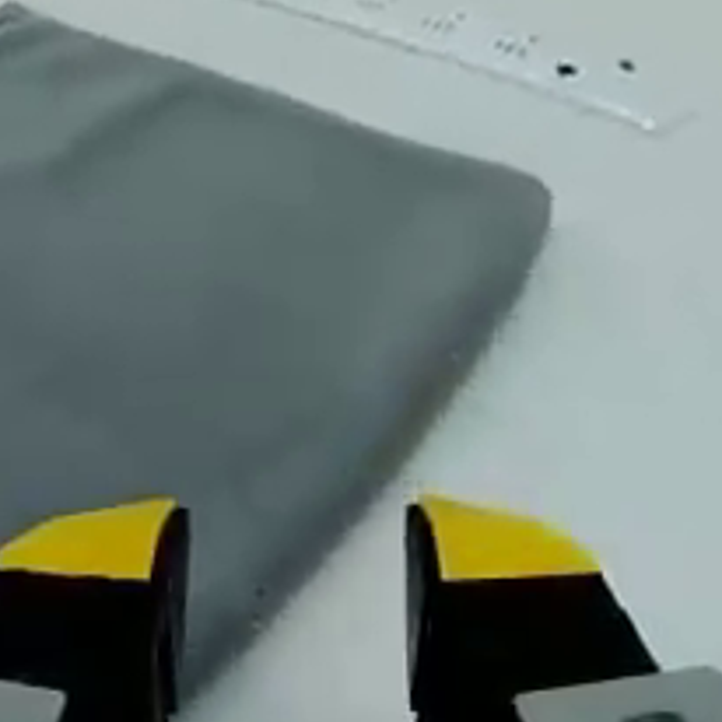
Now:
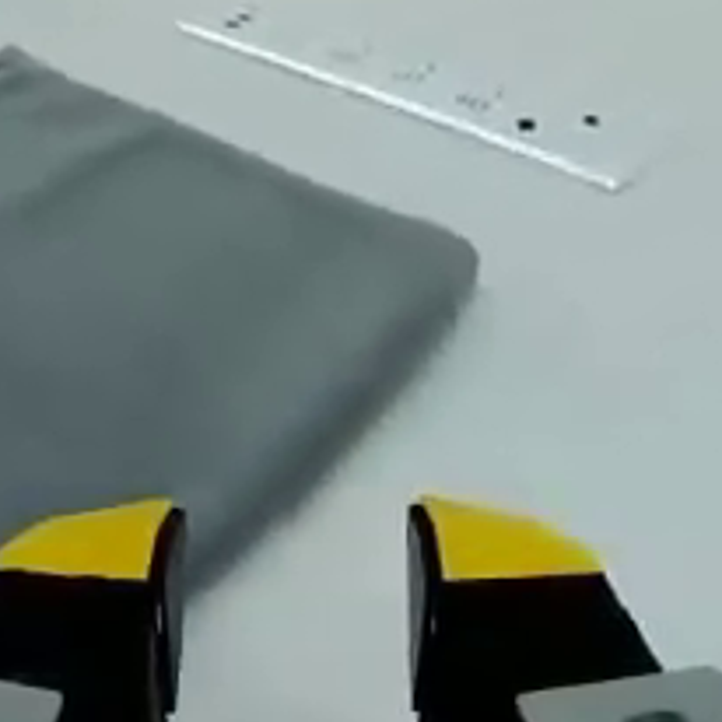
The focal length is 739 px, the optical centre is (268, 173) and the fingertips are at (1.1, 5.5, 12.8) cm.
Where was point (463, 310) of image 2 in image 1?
[537, 258]
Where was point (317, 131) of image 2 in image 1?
[356, 78]
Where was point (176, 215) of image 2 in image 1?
[225, 169]
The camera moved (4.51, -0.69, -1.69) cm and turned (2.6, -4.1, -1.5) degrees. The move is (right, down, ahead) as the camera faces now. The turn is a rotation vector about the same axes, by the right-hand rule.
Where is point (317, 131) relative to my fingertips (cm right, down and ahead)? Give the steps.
Match in image 1: (356, 78)
Lens distortion: small
Corrected for the turn = (356, 78) rotated by (-2.6, 4.1, 1.5) degrees = (412, 114)
Shift in x = 412 − 317 = 95 px
Pixels from centre = 412 − 268 = 144 px
Depth = (focal length × move right − pixels from centre × move ahead) ÷ shift = (739 × 4.51 − 144 × (-1.69)) ÷ 95 = (3332.89 − (-243.36)) ÷ 95 = 3576.25 ÷ 95 = 37.6 cm
Right of the camera = (x − centre x) × depth ÷ focal length = (317 − 268) × 37.6 ÷ 739 = 2.5 cm
Down from the camera = (y − centre y) × depth ÷ focal length = (131 − 173) × 37.6 ÷ 739 = -2.1 cm
From the fingertips = (right, down, depth) − fingertips = (2.5, -2.1, 37.6) − (1.1, 5.5, 12.8) = (1.4, -7.6, 24.8) cm
Is that point where the fingertips would close? no
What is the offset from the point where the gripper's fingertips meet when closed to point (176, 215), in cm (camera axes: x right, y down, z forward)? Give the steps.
Match in image 1: (225, 169)
Lens distortion: small
Corrected for the turn = (225, 169) rotated by (-2.6, 4.1, 1.5) degrees = (278, 202)
Shift in x = 278 − 176 = 102 px
Pixels from centre = 278 − 268 = 10 px
Depth = (focal length × move right − pixels from centre × move ahead) ÷ shift = (739 × 4.51 − 10 × (-1.69)) ÷ 102 = (3332.89 − (-16.9)) ÷ 102 = 3349.79 ÷ 102 = 32.8 cm
Right of the camera = (x − centre x) × depth ÷ focal length = (176 − 268) × 32.8 ÷ 739 = -4.1 cm
Down from the camera = (y − centre y) × depth ÷ focal length = (215 − 173) × 32.8 ÷ 739 = 1.9 cm
From the fingertips = (right, down, depth) − fingertips = (-4.1, 1.9, 32.8) − (1.1, 5.5, 12.8) = (-5.2, -3.6, 20.0) cm
Is that point where the fingertips would close? no
